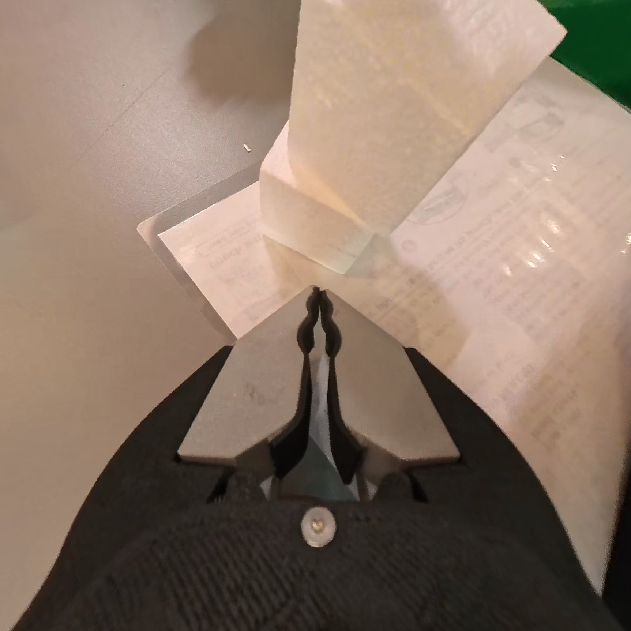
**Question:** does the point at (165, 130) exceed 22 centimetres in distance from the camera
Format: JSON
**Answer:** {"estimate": false}

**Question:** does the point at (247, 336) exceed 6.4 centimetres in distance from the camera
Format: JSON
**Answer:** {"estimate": true}

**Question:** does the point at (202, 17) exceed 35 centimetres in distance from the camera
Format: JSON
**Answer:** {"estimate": false}

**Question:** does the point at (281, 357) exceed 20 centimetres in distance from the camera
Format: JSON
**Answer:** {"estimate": false}

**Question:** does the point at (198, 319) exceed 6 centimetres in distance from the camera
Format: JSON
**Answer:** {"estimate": true}

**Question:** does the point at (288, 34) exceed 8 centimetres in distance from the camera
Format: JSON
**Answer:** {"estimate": true}

